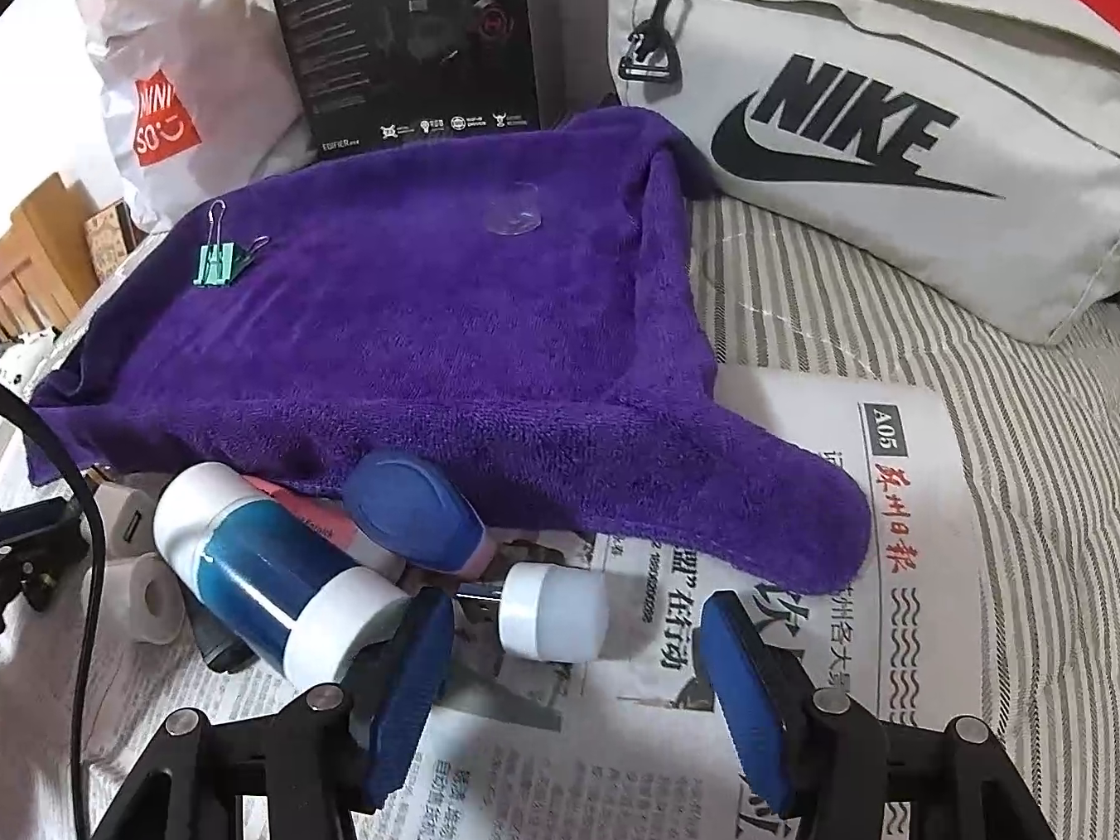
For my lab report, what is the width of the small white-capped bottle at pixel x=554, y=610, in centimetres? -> 2.5 centimetres
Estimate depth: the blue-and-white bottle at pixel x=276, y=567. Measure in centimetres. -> 9.9 centimetres
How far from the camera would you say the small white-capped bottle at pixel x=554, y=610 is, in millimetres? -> 108 millimetres
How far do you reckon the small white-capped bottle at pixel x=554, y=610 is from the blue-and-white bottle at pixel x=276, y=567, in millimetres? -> 64 millimetres
